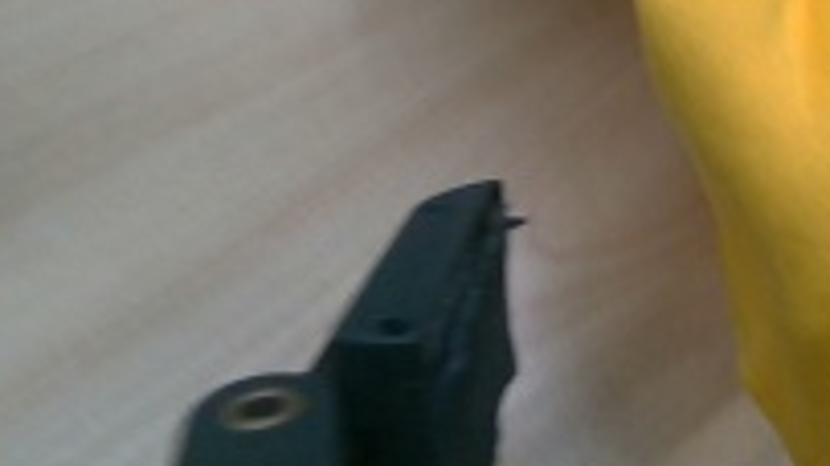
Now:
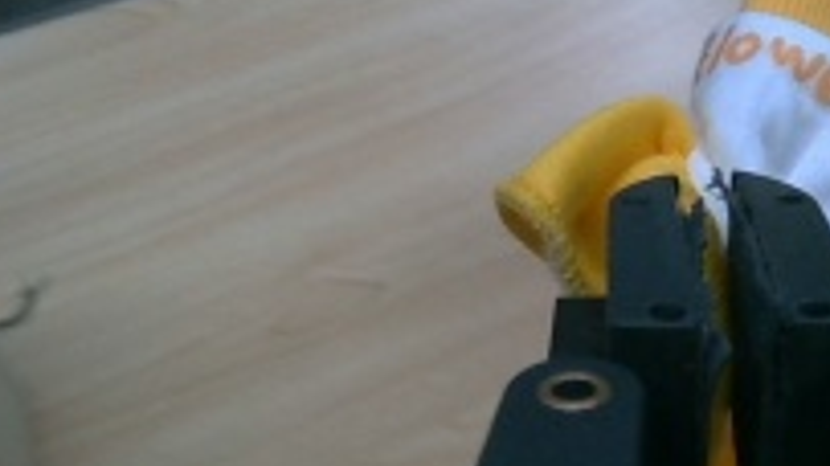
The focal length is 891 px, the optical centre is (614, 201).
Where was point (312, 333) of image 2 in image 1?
out of view
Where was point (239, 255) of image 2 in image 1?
out of view
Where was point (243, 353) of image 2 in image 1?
out of view
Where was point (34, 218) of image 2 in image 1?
out of view
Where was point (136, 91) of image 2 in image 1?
out of view
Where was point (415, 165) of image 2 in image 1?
out of view
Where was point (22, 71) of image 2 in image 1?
out of view
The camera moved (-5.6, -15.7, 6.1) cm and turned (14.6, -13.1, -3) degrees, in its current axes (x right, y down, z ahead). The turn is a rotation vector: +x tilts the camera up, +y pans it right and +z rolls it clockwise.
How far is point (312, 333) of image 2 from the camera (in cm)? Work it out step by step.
Match in image 1: out of view, so can't triangulate
Depth by eye ≈ 24.1 cm
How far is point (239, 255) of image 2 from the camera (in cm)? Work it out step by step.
Match in image 1: out of view, so can't triangulate
Depth by eye ≈ 25.9 cm
